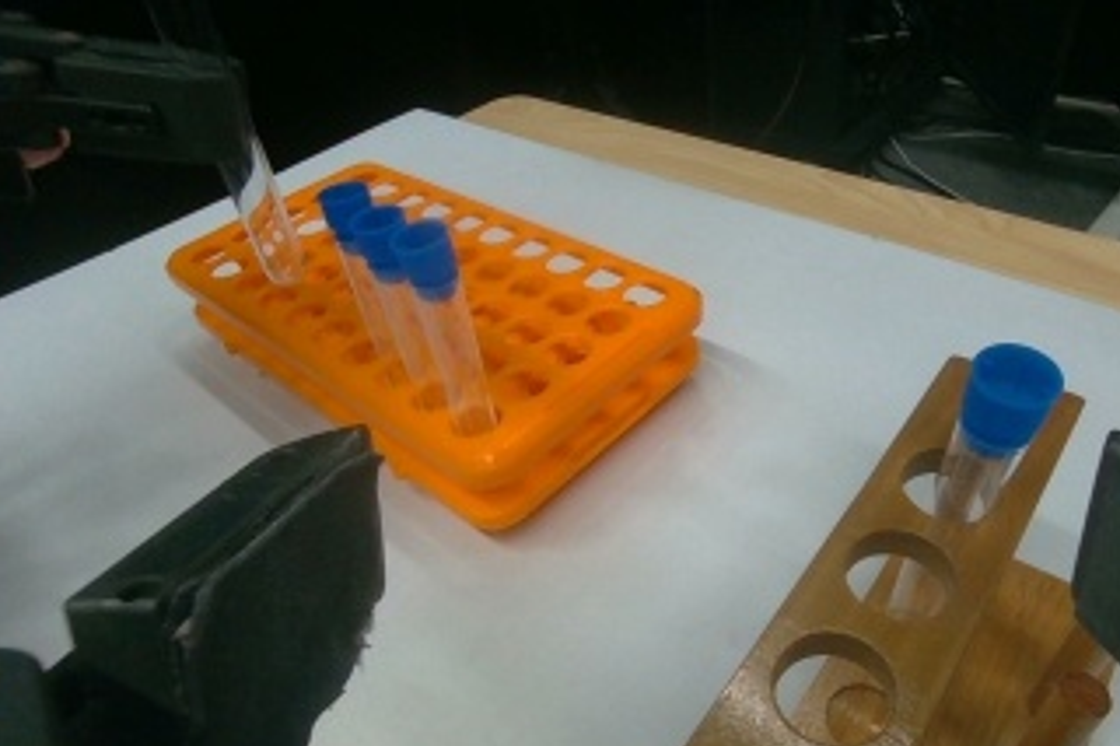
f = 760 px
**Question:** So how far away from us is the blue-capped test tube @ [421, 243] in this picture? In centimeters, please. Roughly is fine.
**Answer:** 22 centimeters.

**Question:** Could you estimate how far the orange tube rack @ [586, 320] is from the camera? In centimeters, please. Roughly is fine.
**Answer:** 30 centimeters.

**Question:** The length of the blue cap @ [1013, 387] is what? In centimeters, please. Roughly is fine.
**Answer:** 2 centimeters.

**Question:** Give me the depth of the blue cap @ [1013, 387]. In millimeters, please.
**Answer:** 139 millimeters.

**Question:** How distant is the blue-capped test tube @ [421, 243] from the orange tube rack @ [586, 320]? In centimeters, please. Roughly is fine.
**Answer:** 9 centimeters.

